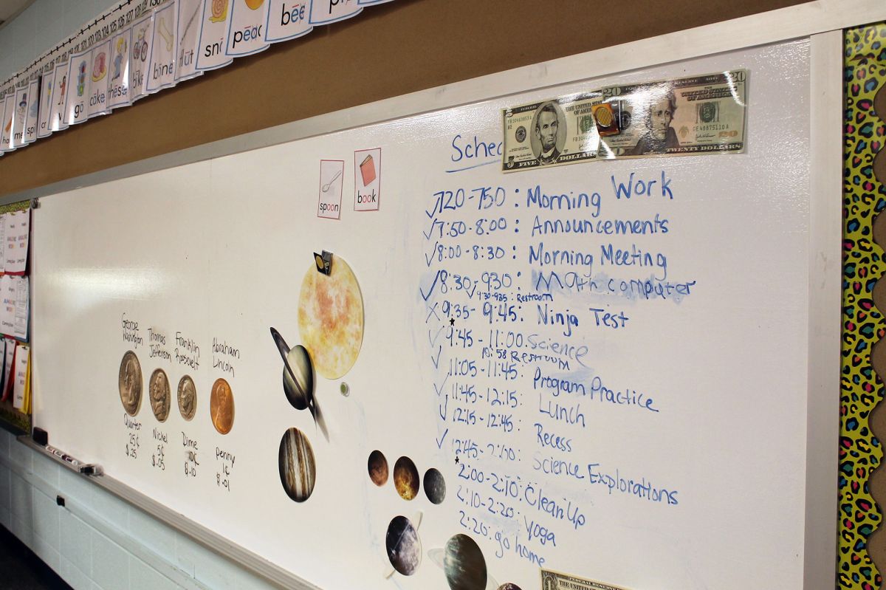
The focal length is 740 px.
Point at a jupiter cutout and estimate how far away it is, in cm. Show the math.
Pixel: (297, 465)
Edges: (292, 428), (300, 501)
Size in the image = √((300 − 292)² + (501 − 428)²) = 73 px
Actual size ≈ 21.5 cm
Depth = focal length × actual size / size in the image = 740 × 21.5 / 73 = 217.9 cm
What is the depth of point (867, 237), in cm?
128.5
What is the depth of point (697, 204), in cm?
142.5
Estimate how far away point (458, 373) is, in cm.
174.6
